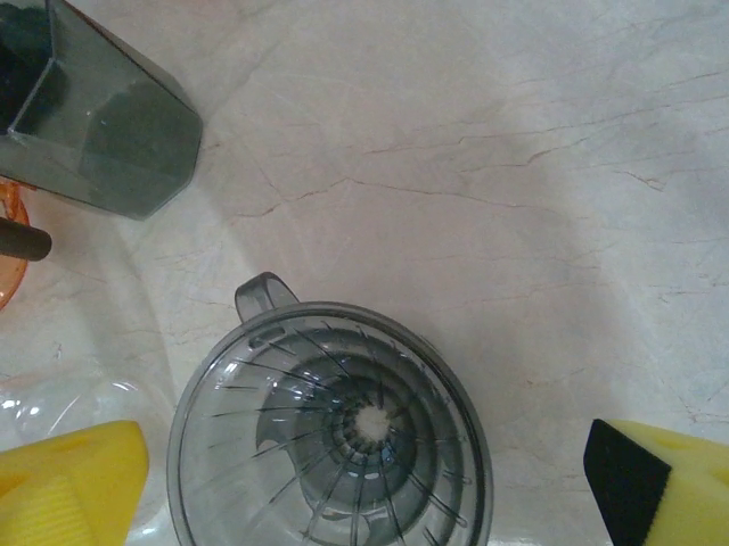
1. How far off is point (679, 48) from whoever took this picture (millimeters)? Roughly is fine.
204mm
2. Please tell me whether point (234, 493) or point (33, 158) is farther from the camera.
point (33, 158)
3. Tell me: point (85, 273) or point (435, 216), which is nearer the camera?
point (435, 216)
4. Estimate the camera's range to point (709, 292). I need it in millimeters. Roughly is fine.
188mm
5. depth of point (197, 129)
I need it in millimeters. Roughly is fine.
258mm
6. How far is point (33, 158) away from point (709, 292) (millimeters)? Roughly is fine.
293mm
7. If you measured straight from point (85, 273) to point (197, 129) with a ruler, what would you get (millimeters)? Roughly is fine.
112mm
